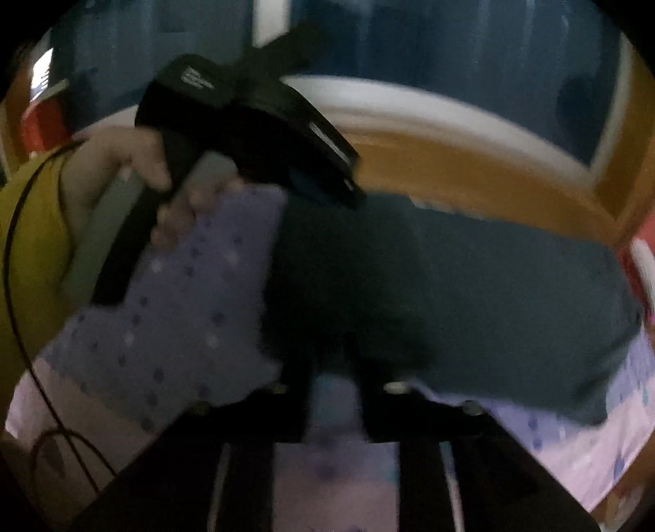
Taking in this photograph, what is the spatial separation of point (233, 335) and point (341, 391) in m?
0.090

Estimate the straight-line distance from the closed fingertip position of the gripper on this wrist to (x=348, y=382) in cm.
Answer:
5.3

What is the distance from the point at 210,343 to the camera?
6.83 inches

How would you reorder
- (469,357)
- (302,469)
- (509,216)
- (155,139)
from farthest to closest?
(509,216) → (469,357) → (302,469) → (155,139)

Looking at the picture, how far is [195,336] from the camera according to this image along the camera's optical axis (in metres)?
0.176

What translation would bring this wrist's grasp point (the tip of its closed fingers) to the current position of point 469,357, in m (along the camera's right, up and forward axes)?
(0.115, -0.030, 0.049)

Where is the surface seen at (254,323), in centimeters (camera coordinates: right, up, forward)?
(-5.8, -3.6, 18.6)

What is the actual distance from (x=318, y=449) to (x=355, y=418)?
33mm

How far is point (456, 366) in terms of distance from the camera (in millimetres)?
175

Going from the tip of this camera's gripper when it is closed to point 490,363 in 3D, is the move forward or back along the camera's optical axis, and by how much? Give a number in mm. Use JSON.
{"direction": "forward", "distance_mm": 44}

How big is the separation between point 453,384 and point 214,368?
0.180 meters

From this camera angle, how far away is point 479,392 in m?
0.157

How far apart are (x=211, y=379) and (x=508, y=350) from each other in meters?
0.250

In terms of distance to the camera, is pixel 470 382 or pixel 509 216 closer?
pixel 470 382

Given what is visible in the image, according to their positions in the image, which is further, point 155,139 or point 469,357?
point 469,357

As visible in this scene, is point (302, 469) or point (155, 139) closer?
point (155, 139)

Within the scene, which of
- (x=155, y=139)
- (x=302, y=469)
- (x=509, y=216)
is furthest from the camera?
(x=509, y=216)

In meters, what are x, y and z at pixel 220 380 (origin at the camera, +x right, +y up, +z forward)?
(-0.079, -0.074, 0.158)

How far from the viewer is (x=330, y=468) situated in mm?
130

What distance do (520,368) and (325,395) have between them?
17.1 cm

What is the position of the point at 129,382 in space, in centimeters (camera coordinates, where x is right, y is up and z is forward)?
(-16.4, -8.6, 14.4)

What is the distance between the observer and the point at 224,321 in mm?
185

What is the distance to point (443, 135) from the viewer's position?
316 mm

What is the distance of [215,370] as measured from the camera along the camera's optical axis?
162mm

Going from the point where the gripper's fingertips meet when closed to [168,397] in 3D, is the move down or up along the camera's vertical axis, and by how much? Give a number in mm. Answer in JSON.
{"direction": "down", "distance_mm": 53}

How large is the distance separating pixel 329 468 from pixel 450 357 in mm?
125

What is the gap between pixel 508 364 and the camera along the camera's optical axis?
0.170 m
